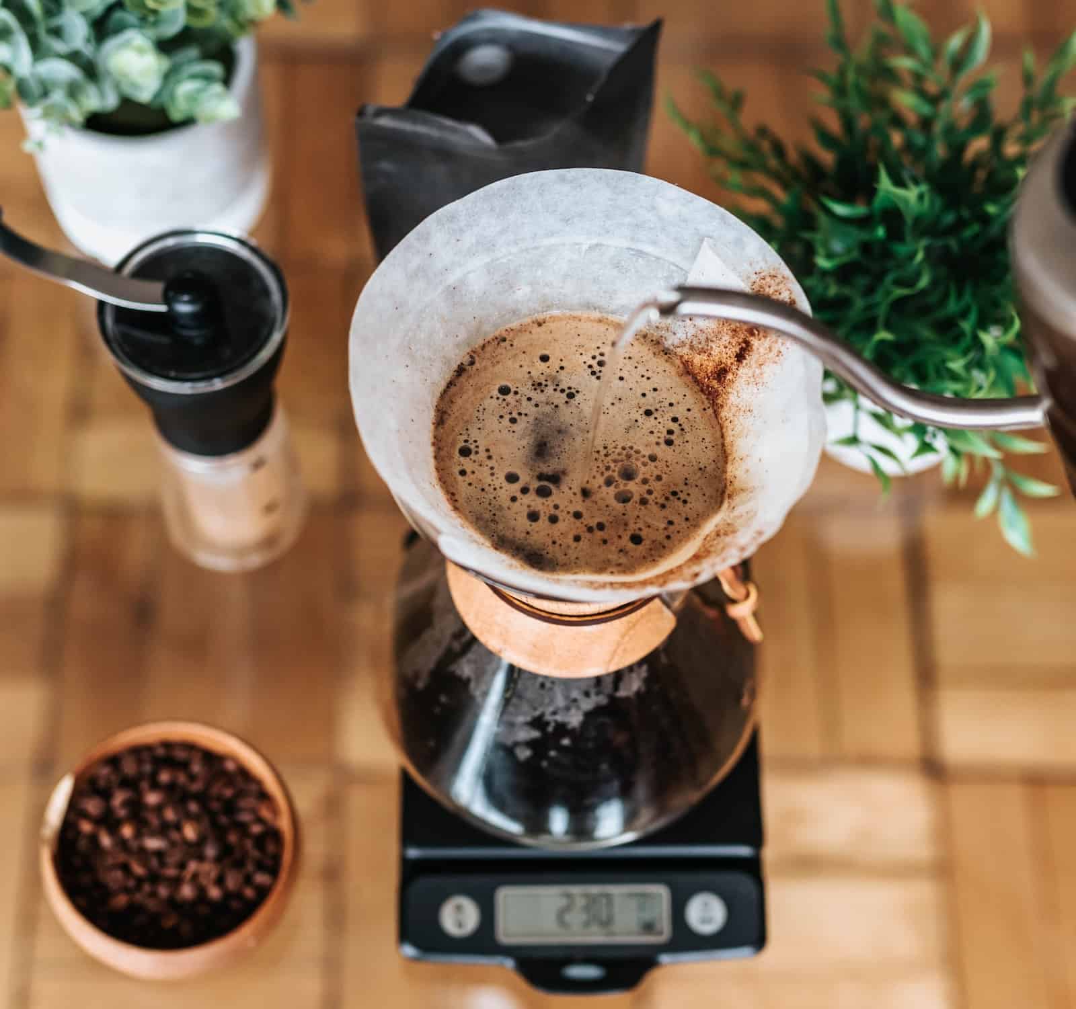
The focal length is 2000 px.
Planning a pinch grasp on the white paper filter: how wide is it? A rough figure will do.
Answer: I'd estimate 155 mm.
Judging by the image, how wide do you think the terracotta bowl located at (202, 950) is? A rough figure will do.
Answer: Best guess: 107 mm.
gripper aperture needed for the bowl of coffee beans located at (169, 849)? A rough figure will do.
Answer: Approximately 110 mm.
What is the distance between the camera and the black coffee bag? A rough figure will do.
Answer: Roughly 843 mm.
